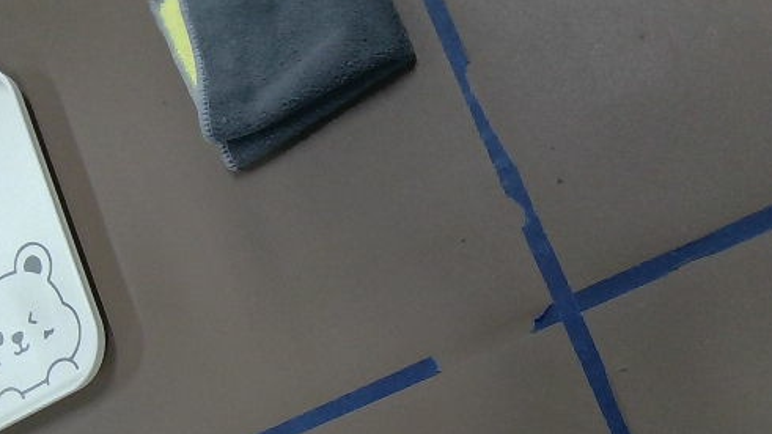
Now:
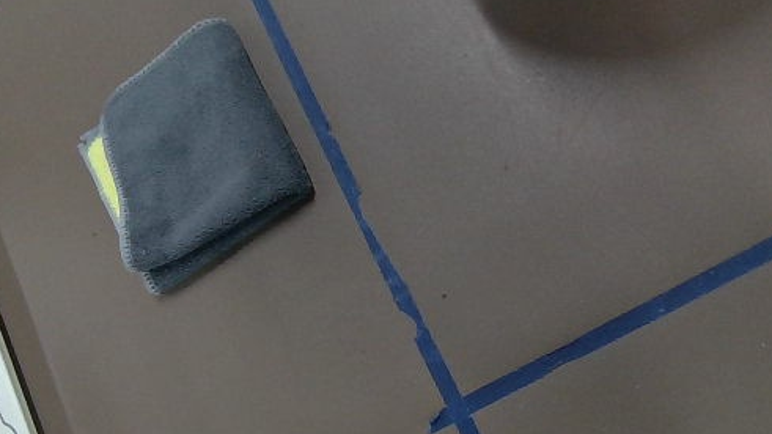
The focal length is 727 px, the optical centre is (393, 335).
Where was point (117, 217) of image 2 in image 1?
[192, 82]
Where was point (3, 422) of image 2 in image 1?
[63, 302]
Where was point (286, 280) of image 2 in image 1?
[379, 159]
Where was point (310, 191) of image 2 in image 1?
[411, 58]
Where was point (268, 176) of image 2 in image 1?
[367, 38]
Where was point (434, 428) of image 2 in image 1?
[539, 326]
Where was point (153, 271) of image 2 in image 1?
[232, 142]
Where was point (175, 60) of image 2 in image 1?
out of view
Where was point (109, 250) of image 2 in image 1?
[180, 120]
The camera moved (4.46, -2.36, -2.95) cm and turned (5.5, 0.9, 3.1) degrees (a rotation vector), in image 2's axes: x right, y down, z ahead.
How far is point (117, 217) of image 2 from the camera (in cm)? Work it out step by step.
Same point in image 1: (192, 82)
Lens distortion: small
Corrected for the turn = (192, 82) rotated by (-5.5, -0.9, -3.1) degrees = (174, 168)
Parallax in x = 174 - 117 = 57 px
Pixels from centre = 174 - 393 = -219 px
Depth = (focal length * move right - pixels from centre * move ahead) / parallax = (727 * 4.46 - (-219) * (-2.95)) / 57 = (3242.42 - 646.05) / 57 = 2596.37 / 57 = 45.6 cm
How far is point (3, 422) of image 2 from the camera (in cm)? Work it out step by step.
Same point in image 1: (63, 302)
Lens distortion: small
Corrected for the turn = (63, 302) rotated by (-5.5, -0.9, -3.1) degrees = (49, 390)
Parallax in x = 49 - 3 = 46 px
Pixels from centre = 49 - 393 = -344 px
Depth = (focal length * move right - pixels from centre * move ahead) / parallax = (727 * 4.46 - (-344) * (-2.95)) / 46 = (3242.42 - 1014.8) / 46 = 2227.62 / 46 = 48.4 cm
